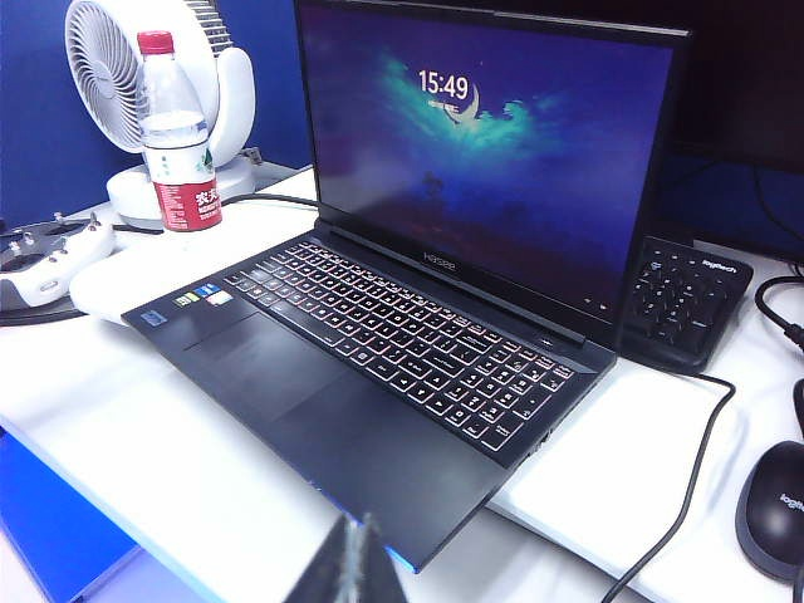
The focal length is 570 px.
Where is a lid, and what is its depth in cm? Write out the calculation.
Position in the image: (155, 43)
Edges: (139, 43), (172, 41)
Apparent span = √((172 - 139)² + (43 - 41)²) = 33 px
Actual span ≈ 3.0 cm
Depth = focal length × actual span / apparent span = 570 × 3.0 / 33 = 51.8 cm
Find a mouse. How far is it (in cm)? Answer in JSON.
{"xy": [769, 520], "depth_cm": 32.4}
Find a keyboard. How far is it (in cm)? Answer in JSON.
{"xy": [479, 382], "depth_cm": 43.2}
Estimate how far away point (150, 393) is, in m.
0.506
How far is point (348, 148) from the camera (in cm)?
56.5
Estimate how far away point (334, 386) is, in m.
0.431
